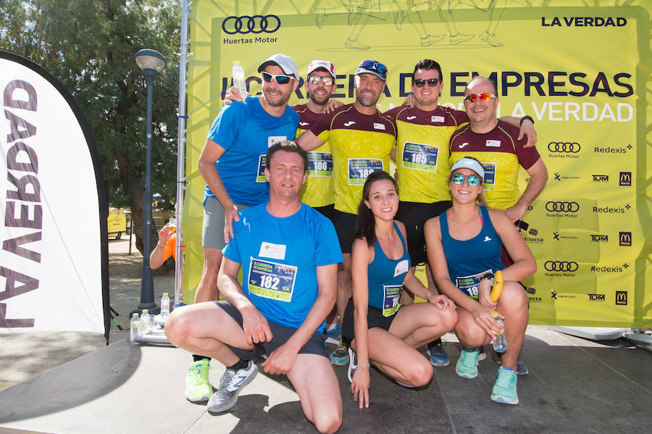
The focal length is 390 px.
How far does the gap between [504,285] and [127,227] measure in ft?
73.9

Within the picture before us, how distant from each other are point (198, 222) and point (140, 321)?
115 cm

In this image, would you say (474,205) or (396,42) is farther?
(396,42)

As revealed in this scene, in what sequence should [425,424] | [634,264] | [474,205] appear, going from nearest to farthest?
1. [425,424]
2. [474,205]
3. [634,264]

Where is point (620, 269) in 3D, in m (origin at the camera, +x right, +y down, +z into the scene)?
(2.82, 0.51, 3.73)

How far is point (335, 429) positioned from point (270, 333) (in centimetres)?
56

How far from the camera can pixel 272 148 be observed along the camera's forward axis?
2.28 m

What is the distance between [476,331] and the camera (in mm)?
2432

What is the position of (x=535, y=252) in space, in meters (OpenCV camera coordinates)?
(2.07, 0.35, 3.84)

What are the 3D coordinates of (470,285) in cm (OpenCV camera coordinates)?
(95, 45, 255)

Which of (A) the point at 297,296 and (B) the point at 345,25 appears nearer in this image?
(A) the point at 297,296

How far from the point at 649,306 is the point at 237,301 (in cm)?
391

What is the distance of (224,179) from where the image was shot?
2.74 meters

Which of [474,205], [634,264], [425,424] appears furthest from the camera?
[634,264]

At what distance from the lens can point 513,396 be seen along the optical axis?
2.29 m

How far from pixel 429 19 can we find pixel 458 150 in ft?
6.15

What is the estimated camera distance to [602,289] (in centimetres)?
375

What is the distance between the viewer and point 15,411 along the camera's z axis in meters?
2.22

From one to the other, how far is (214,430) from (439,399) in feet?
4.32

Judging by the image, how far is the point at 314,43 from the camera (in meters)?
4.07

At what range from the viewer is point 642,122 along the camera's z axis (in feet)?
12.3

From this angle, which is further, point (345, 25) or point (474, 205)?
point (345, 25)

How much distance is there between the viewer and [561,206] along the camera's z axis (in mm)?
3828
